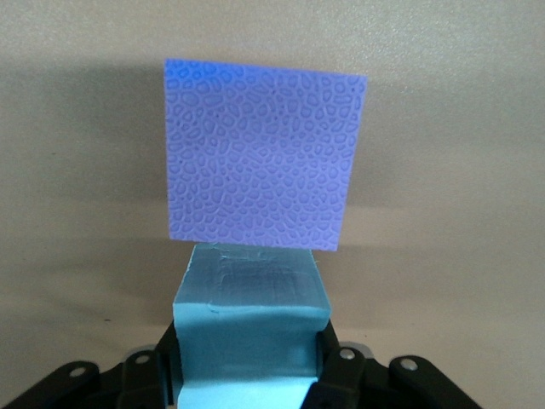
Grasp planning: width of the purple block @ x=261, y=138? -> 2.4in or so.
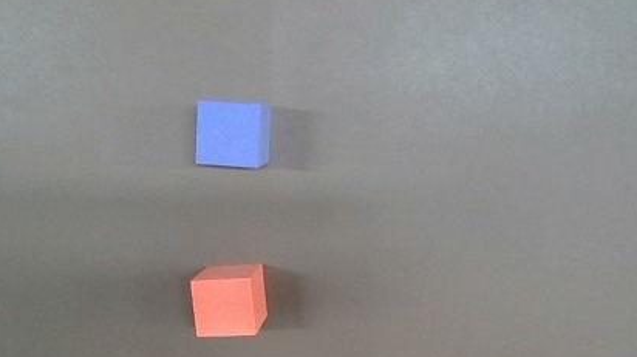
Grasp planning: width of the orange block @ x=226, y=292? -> 2.9in or so.
